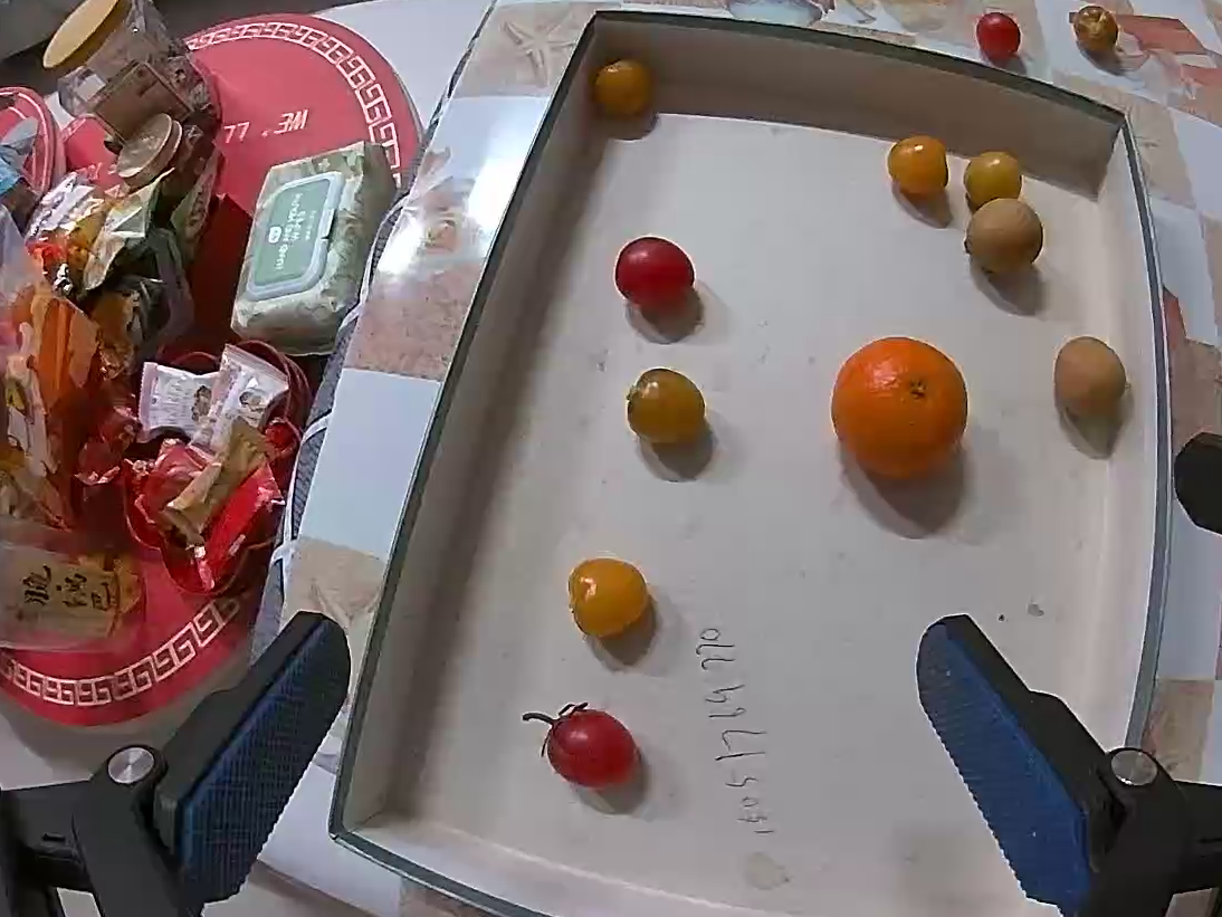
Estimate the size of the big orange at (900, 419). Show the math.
Real span ≈ 3.9 cm
Endpoints: (900, 337), (900, 483)
Span in the image = 483 - 337 = 146 px
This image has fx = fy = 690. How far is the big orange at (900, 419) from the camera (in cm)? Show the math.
Distance = focal length × real span / span in the image = 690 × 3.9 / 146 = 18.4 cm
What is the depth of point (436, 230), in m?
0.248
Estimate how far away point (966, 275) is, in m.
0.213
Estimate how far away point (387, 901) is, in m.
0.177
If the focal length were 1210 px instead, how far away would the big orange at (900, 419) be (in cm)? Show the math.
Distance = focal length × real span / span in the image = 1210 × 3.9 / 146 = 32.3 cm
